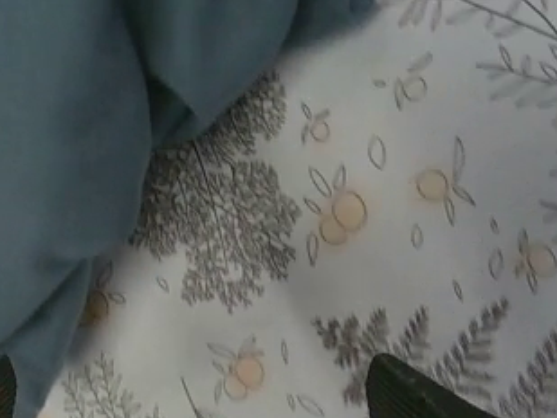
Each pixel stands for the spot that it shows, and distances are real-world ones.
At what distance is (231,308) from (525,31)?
112 millimetres

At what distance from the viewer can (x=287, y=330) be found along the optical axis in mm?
216

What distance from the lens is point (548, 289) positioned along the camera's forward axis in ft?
0.620

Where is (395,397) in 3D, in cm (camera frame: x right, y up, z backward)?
(2.1, -3.4, -12.9)

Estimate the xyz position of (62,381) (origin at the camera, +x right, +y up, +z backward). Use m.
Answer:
(-0.080, -0.063, -0.249)

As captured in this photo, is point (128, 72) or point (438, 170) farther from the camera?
point (438, 170)

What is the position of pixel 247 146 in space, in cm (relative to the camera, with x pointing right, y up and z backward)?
(-1.0, 1.8, -21.9)

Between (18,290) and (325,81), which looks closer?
(18,290)

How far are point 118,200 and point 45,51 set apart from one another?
0.132 ft

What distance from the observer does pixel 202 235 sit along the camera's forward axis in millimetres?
226

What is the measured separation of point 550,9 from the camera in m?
0.187

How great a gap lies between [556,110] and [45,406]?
195 millimetres

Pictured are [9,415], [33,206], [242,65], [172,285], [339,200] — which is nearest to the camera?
[9,415]

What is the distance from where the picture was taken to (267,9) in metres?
0.178

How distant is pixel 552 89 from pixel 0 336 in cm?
15.9

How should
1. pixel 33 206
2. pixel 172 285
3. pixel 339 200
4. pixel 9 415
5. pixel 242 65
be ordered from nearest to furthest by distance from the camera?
pixel 9 415 → pixel 33 206 → pixel 242 65 → pixel 339 200 → pixel 172 285

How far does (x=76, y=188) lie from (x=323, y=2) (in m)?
0.082

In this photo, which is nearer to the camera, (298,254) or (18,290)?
(18,290)

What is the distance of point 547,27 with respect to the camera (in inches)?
7.40

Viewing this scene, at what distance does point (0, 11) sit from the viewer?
0.156 meters

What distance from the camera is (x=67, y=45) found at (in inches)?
5.88

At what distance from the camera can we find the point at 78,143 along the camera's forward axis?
0.513 ft
